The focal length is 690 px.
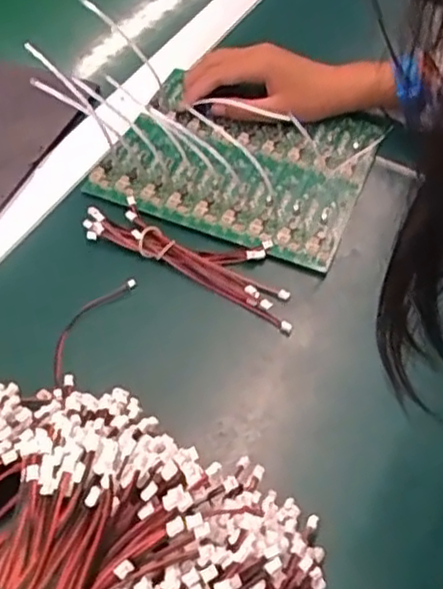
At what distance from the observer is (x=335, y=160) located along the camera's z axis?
0.54m

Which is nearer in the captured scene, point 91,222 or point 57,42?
point 91,222

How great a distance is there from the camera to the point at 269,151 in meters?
0.55

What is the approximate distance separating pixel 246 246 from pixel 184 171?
0.08m

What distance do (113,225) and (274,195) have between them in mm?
125

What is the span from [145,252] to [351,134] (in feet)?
0.68

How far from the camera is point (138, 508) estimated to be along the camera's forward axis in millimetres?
309

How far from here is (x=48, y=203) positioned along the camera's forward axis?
20.57 inches

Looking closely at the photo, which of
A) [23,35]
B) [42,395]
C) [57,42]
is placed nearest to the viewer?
[42,395]

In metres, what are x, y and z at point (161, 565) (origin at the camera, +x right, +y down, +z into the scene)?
(-0.026, 0.119, 0.314)

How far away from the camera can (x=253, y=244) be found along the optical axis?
0.50 m

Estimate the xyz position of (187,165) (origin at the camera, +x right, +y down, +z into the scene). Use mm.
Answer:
(-26, -101, 531)

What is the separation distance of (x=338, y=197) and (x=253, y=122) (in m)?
0.10

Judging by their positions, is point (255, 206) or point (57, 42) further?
point (57, 42)

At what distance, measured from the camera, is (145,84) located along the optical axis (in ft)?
2.02

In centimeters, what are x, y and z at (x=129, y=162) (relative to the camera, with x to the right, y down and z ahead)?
(-7.2, -10.4, 53.6)

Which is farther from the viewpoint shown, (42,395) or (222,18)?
(222,18)

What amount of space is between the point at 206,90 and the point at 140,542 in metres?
0.37

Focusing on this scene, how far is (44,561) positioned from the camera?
299 mm

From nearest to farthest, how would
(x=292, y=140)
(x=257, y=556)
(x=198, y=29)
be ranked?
(x=257, y=556)
(x=292, y=140)
(x=198, y=29)

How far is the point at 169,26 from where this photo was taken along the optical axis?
2.20 m

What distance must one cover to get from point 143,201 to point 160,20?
1.85m

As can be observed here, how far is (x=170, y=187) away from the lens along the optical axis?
1.710 feet
